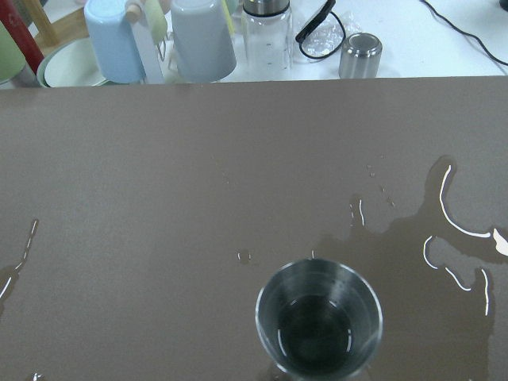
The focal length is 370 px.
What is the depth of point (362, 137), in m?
0.350
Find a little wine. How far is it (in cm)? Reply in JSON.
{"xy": [318, 329], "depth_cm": 16.6}
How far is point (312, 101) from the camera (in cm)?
38.4
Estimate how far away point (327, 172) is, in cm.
32.8
